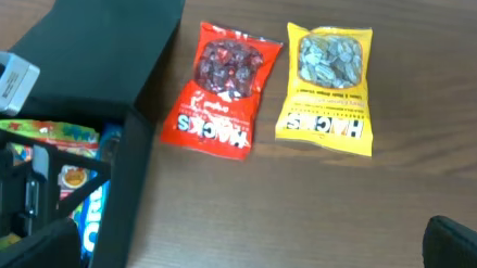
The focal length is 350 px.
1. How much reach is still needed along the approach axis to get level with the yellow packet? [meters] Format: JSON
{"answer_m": 0.307}
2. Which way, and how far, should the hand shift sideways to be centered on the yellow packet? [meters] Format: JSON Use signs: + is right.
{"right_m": 0.092}
